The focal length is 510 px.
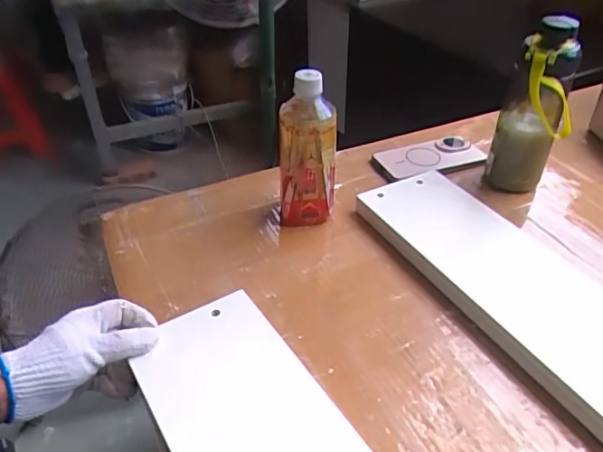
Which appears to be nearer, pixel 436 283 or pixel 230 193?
pixel 436 283

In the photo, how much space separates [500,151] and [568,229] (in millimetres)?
137

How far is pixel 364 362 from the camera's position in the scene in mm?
479

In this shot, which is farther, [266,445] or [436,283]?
[436,283]

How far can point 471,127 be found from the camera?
0.89 metres

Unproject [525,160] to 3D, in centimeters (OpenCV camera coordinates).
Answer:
(29.9, -8.8, 67.6)

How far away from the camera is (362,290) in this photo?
54.8 centimetres

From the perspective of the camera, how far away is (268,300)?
54.4cm

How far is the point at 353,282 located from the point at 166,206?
27.7 centimetres

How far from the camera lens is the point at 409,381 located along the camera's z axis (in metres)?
0.46

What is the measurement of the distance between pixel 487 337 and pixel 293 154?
0.28m

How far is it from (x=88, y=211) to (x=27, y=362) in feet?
2.82

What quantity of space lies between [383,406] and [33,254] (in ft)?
3.95

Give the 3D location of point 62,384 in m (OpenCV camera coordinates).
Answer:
(-0.203, 0.135, 0.430)

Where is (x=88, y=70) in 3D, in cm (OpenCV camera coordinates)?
(-90.0, -65.4, 213.6)

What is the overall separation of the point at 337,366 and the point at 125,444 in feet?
3.52

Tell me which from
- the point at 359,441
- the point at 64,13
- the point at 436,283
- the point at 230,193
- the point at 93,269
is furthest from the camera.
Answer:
the point at 64,13

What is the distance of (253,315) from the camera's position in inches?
20.28

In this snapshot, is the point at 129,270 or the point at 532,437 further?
the point at 129,270

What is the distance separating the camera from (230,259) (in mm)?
579

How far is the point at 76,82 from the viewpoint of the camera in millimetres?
2277

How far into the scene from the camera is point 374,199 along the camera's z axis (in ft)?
2.14

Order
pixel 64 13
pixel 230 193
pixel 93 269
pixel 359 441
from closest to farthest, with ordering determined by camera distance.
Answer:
pixel 359 441 < pixel 230 193 < pixel 93 269 < pixel 64 13
